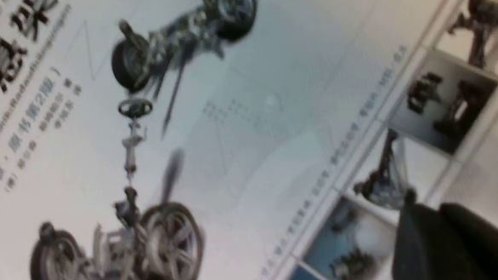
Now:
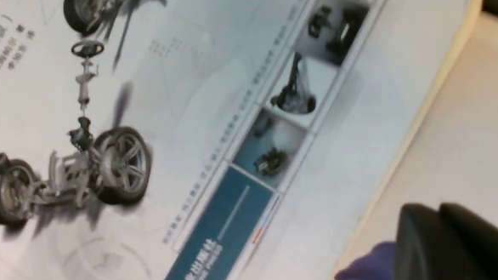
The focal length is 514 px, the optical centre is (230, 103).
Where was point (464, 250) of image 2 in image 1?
on the gripper
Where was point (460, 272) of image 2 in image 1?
on the gripper
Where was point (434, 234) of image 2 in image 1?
on the gripper
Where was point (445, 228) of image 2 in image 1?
on the gripper
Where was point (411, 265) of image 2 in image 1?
on the gripper
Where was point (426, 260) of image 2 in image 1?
on the gripper
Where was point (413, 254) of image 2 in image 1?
on the gripper
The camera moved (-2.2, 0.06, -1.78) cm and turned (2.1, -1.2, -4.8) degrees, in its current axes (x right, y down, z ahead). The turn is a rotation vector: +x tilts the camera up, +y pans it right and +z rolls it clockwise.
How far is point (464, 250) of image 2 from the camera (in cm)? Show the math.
In image 1: it moves with the camera, so can't triangulate
Estimated depth ≈ 9.2 cm
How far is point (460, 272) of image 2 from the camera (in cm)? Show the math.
In image 1: it moves with the camera, so can't triangulate
Estimated depth ≈ 8.5 cm
